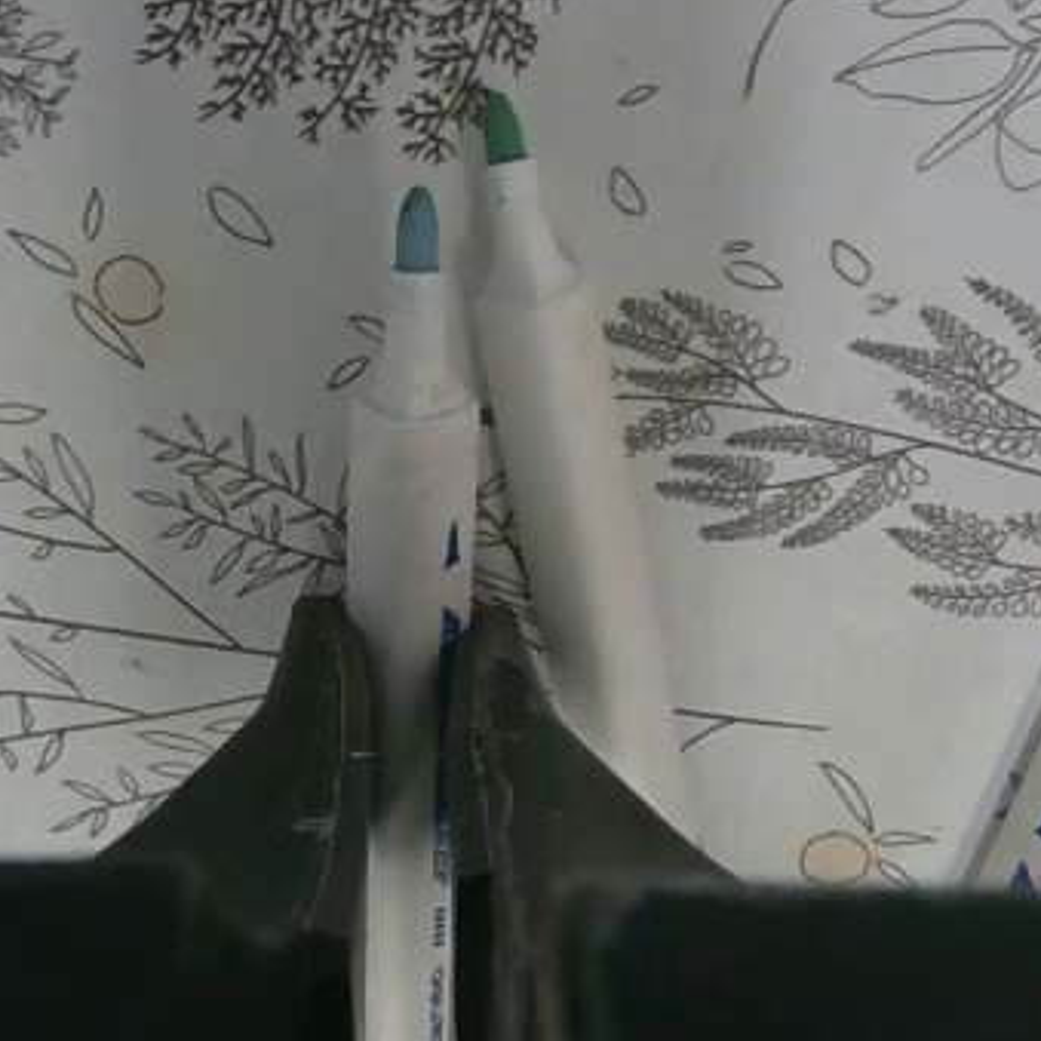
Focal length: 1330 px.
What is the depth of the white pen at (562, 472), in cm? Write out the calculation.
Physical span ≈ 1.3 cm
Edge pixels: (511, 482), (625, 460)
Span in pixels = sqrt((625 - 511)^2 + (482 - 460)^2) = 116 px
Distance from the camera = focal length * physical span / span in pixels = 1330 * 1.3 / 116 = 14.9 cm
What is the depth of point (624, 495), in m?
0.146
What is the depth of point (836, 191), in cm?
13.7
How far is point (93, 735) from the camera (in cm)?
15.7
